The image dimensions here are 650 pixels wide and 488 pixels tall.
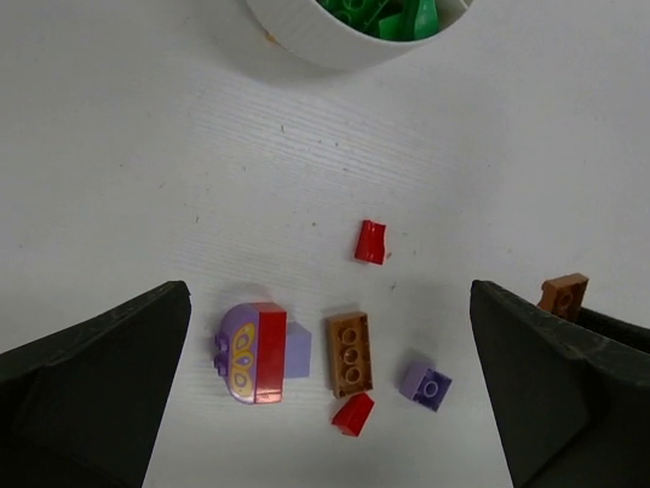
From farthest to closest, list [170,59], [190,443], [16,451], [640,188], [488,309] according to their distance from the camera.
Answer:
[640,188]
[190,443]
[170,59]
[488,309]
[16,451]

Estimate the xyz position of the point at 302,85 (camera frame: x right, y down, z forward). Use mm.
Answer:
(-17, -115, 344)

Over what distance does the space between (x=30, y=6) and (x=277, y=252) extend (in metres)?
0.211

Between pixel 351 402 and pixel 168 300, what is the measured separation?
278mm

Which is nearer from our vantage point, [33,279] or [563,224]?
[33,279]

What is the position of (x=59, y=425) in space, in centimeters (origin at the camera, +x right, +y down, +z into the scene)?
(-4.8, 3.3, 8.7)

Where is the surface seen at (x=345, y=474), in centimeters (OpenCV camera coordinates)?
(1.7, 19.0, 39.2)

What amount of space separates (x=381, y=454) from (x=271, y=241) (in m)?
0.210

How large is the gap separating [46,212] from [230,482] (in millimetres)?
228

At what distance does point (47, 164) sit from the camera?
11.37 inches

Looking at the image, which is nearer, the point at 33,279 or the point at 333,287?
the point at 33,279

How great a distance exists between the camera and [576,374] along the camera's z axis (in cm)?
8.0

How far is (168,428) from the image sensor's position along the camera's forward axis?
33.2cm

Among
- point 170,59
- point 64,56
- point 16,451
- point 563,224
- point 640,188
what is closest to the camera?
point 16,451

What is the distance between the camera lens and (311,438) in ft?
1.234

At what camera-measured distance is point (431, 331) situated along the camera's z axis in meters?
0.411

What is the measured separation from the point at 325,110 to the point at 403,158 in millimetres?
76

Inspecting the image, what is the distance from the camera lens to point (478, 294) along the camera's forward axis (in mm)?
140

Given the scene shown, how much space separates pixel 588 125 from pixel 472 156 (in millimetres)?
152

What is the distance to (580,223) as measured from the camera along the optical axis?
47.0 centimetres

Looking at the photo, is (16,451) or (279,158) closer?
(16,451)

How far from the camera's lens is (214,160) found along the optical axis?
0.326 metres

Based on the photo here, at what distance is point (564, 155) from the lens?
45.2 centimetres
